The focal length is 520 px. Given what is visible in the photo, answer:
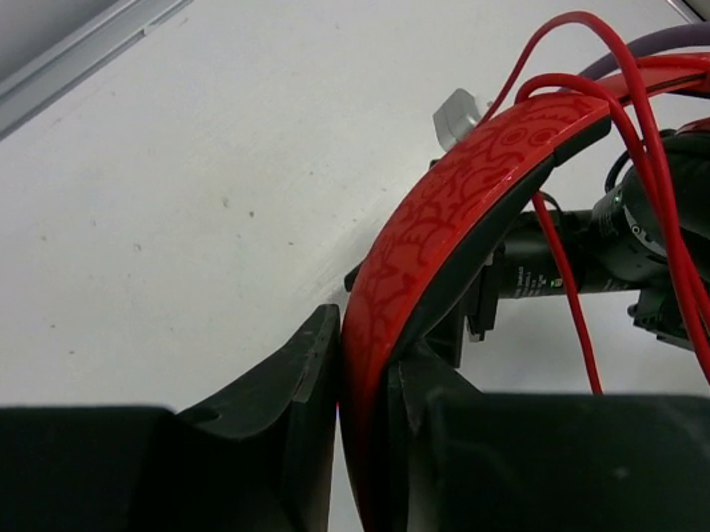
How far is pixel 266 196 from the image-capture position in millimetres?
511

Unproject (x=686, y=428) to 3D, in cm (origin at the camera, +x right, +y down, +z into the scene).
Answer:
(2.1, 1.0, 3.2)

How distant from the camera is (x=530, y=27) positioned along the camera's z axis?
1.872 feet

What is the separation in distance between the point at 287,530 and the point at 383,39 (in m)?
0.556

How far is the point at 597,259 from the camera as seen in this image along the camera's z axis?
1.009ft

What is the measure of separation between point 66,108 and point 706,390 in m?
0.700

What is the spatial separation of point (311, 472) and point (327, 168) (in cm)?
45.2

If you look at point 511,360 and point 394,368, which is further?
point 511,360

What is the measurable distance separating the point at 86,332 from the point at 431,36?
45.3 cm

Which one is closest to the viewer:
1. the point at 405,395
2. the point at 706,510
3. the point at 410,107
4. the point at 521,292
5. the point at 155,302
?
the point at 706,510

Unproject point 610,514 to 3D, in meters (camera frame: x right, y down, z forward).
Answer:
(0.015, 0.014, 0.029)

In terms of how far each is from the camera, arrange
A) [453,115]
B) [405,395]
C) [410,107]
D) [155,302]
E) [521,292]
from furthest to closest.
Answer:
[410,107], [155,302], [521,292], [453,115], [405,395]

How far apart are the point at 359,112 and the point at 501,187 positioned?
0.461 meters

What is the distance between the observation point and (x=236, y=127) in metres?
0.520

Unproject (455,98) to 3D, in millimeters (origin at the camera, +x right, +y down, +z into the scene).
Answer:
(58, -96, 294)

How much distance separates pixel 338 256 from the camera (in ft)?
1.667

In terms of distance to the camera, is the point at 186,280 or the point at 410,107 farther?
the point at 410,107

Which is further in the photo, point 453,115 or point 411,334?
point 453,115

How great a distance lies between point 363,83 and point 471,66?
0.399 ft

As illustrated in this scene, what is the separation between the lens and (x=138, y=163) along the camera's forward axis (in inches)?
19.87

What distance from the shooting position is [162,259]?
492 millimetres

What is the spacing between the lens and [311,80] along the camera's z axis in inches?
21.07

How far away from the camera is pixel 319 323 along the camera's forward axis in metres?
0.128
